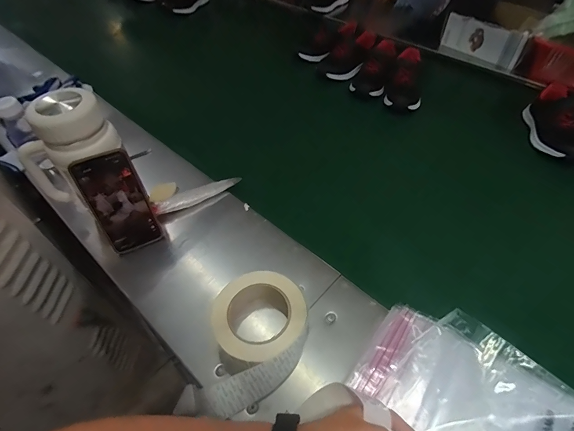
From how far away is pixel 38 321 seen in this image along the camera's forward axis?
603mm

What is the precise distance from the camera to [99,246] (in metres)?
0.61

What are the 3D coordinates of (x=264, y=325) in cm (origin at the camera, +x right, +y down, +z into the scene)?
(-3.1, 15.2, 45.8)

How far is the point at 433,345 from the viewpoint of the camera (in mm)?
393

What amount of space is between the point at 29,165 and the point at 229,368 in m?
0.41

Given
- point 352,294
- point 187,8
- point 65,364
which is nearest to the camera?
point 352,294

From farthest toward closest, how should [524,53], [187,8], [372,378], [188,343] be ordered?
[187,8] > [524,53] > [188,343] > [372,378]

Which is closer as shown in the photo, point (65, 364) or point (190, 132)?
point (65, 364)

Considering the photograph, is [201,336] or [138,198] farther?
[138,198]

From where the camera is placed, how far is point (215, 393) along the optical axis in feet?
1.29

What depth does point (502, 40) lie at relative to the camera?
856 millimetres

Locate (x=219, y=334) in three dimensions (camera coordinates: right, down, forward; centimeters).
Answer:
(-8.5, 15.0, 41.5)

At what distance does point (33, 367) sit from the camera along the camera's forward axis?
0.65 metres

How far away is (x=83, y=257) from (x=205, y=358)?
680 millimetres

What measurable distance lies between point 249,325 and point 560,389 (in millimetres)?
355

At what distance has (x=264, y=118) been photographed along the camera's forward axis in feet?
3.48

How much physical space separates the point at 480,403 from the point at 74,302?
71.6 centimetres

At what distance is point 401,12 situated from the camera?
1.16m

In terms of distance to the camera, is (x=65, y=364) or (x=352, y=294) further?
(x=65, y=364)

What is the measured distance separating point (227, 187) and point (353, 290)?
0.30 metres

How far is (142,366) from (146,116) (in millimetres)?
786

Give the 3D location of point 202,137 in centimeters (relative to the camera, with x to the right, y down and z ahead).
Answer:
(-27.1, -25.0, 105.9)

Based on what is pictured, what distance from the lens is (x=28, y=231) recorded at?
22.43 inches
